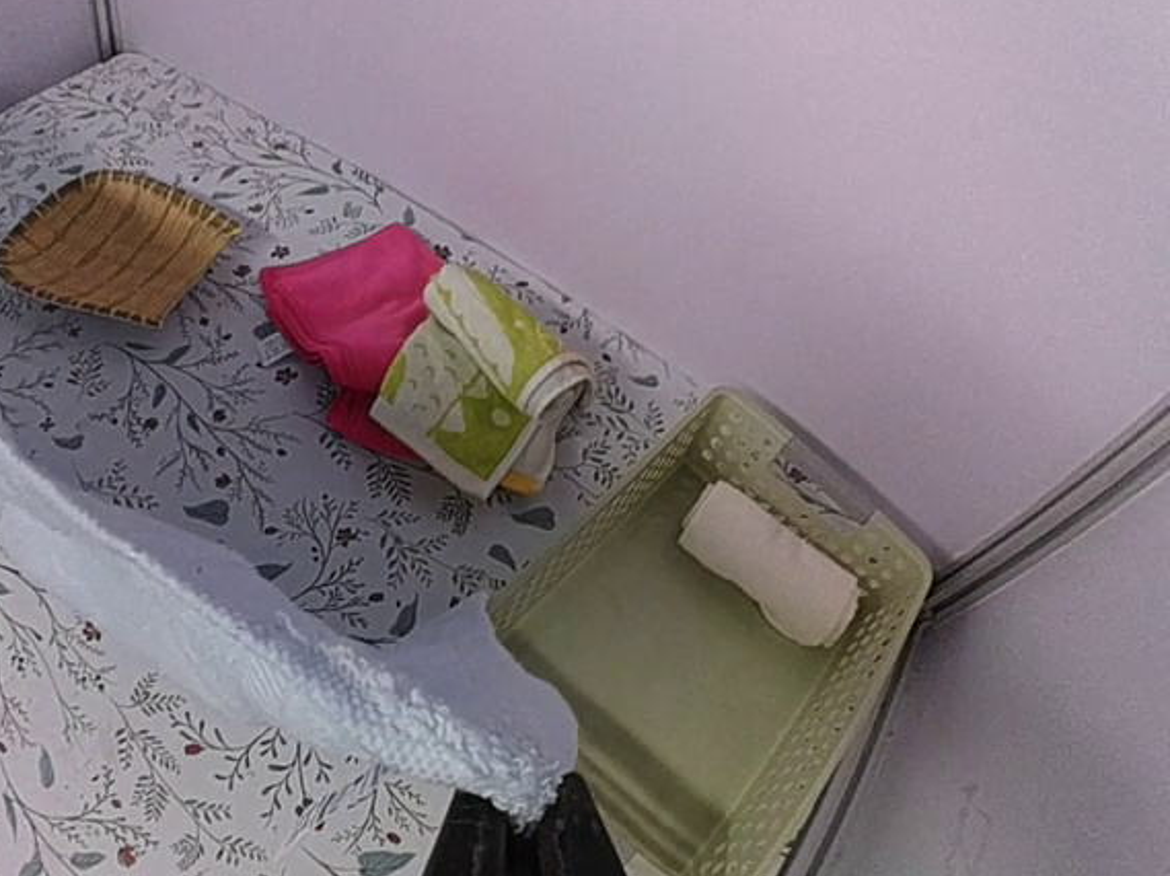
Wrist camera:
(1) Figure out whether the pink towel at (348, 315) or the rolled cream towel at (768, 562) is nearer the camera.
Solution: The rolled cream towel
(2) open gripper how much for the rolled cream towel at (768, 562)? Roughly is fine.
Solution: 55 mm
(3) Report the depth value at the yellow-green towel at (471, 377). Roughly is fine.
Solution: 493 mm
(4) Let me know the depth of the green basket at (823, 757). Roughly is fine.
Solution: 346 mm
